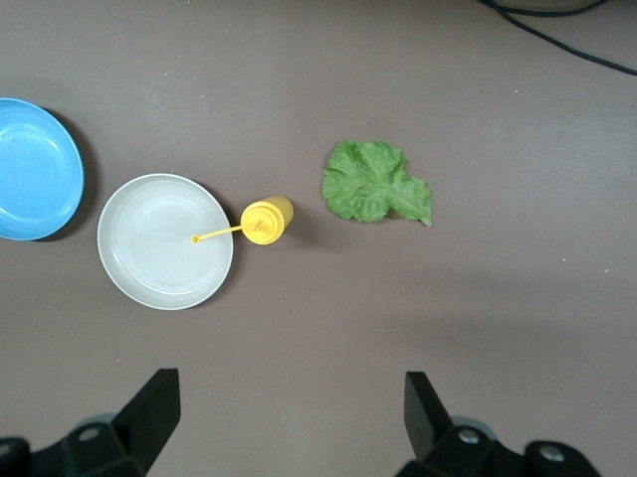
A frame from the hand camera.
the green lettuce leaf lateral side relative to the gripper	right
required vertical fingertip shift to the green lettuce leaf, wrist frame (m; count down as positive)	-0.095
